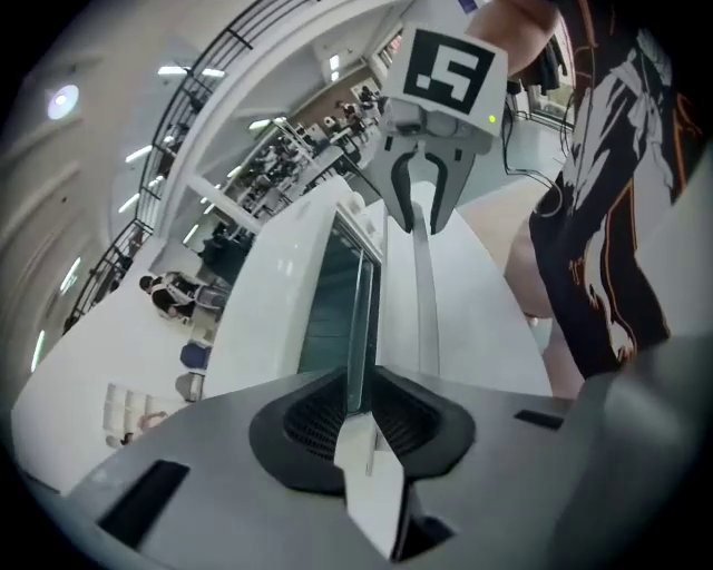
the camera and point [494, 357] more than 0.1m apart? yep
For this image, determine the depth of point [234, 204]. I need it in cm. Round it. 296
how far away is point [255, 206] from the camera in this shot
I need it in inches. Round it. 127
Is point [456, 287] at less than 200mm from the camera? nope
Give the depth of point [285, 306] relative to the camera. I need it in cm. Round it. 17
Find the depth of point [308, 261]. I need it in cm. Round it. 19
